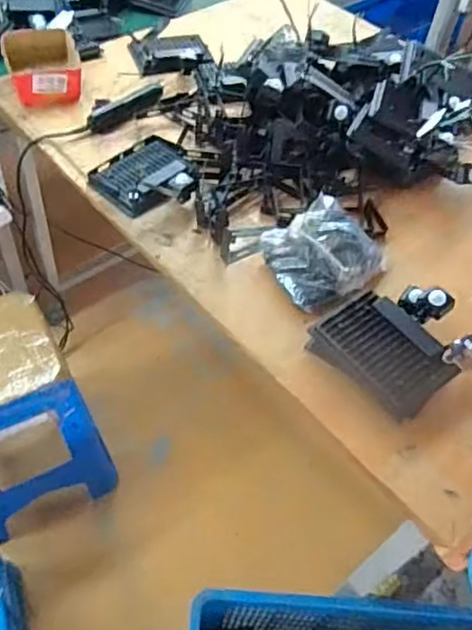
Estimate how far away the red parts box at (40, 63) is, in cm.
126.1
